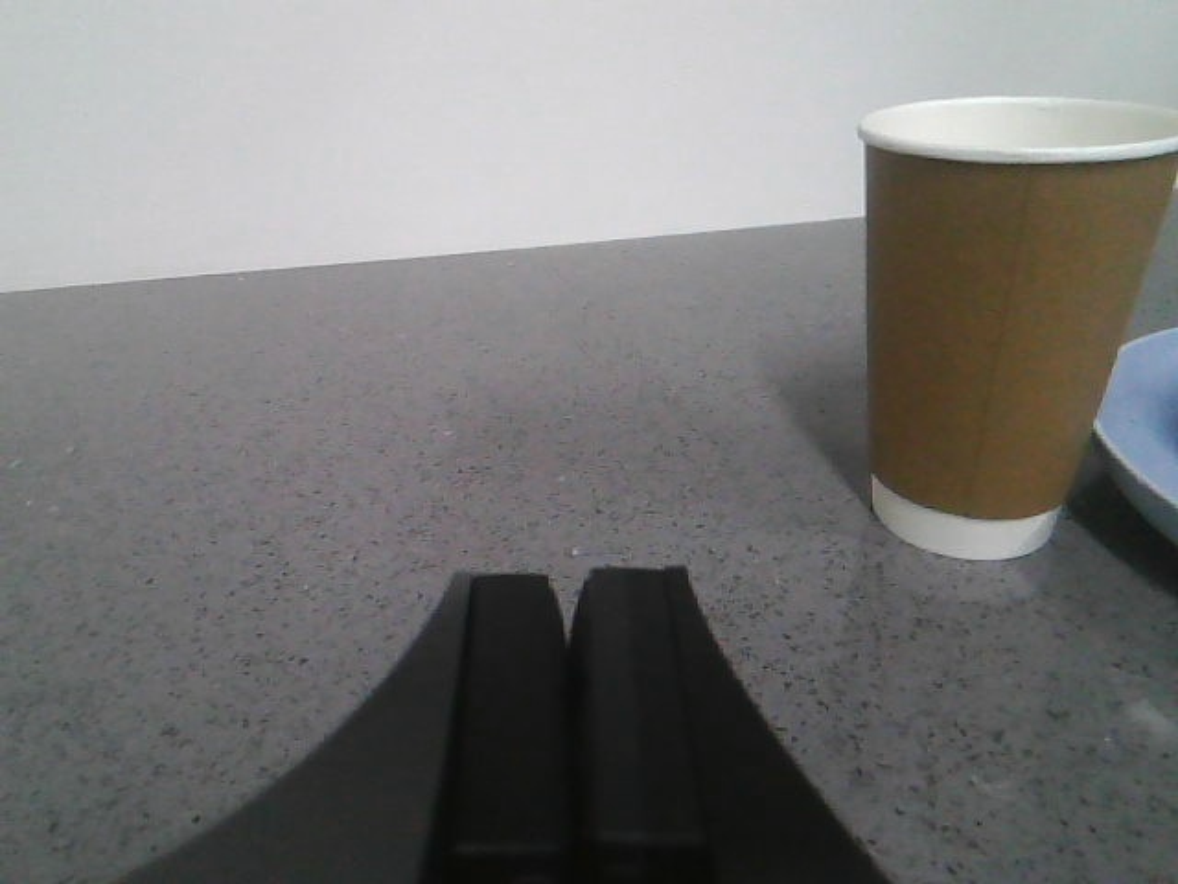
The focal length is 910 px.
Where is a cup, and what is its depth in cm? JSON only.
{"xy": [1016, 210], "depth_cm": 23.9}
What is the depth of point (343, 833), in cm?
6.5
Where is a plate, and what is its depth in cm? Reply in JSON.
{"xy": [1138, 413], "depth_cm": 34.3}
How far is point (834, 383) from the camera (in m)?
0.423
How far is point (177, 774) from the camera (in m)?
0.235
